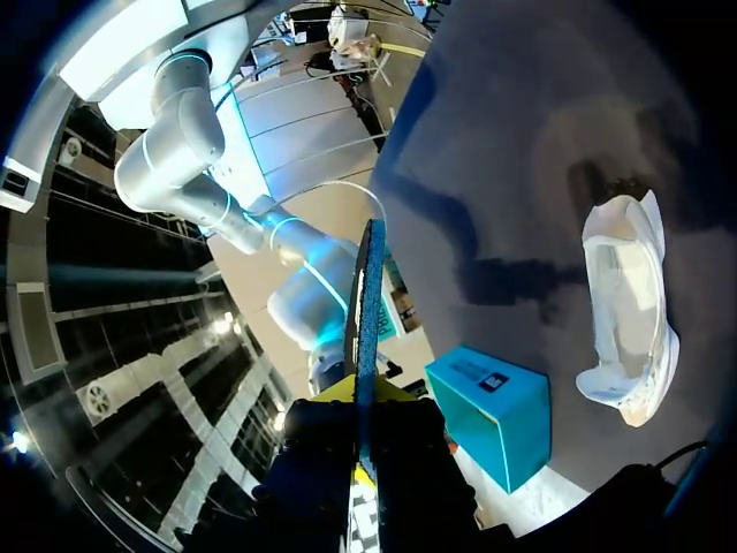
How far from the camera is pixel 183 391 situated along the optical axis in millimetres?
4274

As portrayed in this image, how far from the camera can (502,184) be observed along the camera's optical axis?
318 mm

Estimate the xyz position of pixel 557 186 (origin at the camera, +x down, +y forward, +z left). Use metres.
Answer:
(-0.123, 0.221, -0.245)

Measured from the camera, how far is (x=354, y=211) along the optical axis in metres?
2.115

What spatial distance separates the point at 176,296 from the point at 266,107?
6169 mm

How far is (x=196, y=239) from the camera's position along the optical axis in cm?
680.3

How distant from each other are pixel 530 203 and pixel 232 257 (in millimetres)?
2121

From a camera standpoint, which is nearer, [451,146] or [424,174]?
[451,146]

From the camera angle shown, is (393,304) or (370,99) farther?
(370,99)

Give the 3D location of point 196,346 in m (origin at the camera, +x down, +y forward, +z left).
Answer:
(1.762, 5.387, 4.705)

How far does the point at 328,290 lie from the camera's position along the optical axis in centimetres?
35.6

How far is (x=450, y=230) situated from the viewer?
0.522 meters

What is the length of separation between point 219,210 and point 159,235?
7.653 meters

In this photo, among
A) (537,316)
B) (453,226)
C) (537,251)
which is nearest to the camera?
(537,251)

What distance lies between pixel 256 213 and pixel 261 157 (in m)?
1.887

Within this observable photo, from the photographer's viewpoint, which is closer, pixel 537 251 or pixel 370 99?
pixel 537 251

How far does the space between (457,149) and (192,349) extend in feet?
23.436

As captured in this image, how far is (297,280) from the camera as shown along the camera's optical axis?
360 mm

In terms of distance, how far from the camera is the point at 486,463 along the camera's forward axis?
0.478 m

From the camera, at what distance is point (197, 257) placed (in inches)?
270.58

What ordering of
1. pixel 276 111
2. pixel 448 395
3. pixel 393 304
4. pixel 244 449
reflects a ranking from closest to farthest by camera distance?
pixel 448 395
pixel 393 304
pixel 276 111
pixel 244 449

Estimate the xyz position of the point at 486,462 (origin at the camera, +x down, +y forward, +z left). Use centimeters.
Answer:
(50.5, 48.1, -33.7)

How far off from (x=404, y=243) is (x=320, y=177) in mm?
1559
